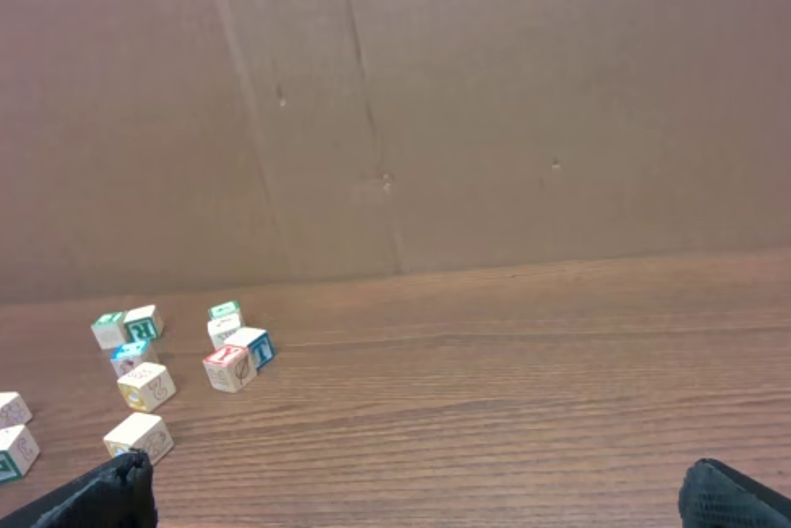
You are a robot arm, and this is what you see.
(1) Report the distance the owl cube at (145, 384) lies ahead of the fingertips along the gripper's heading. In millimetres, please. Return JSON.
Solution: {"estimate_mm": 306}
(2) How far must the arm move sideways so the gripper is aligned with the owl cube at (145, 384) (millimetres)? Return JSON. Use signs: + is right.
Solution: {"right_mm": -249}
